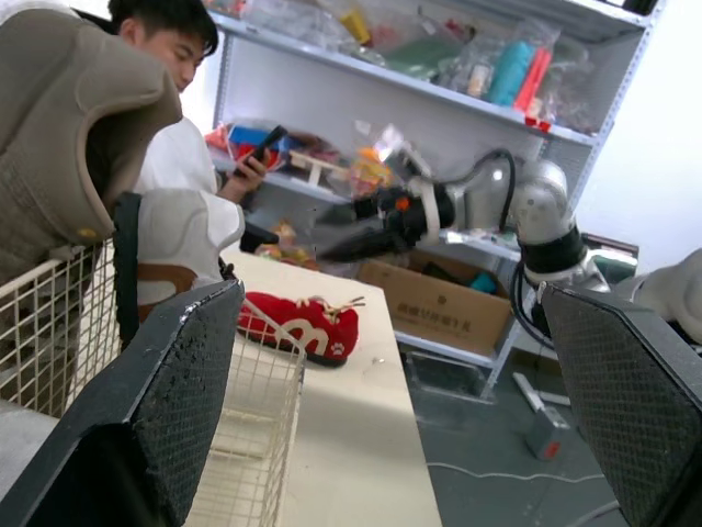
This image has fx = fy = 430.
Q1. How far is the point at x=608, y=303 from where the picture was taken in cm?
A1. 7.9

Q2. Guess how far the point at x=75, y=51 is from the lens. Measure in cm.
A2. 18.7

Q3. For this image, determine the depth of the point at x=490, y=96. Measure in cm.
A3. 144.8

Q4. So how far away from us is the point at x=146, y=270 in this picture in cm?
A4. 22.0

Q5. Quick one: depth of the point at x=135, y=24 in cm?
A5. 89.4

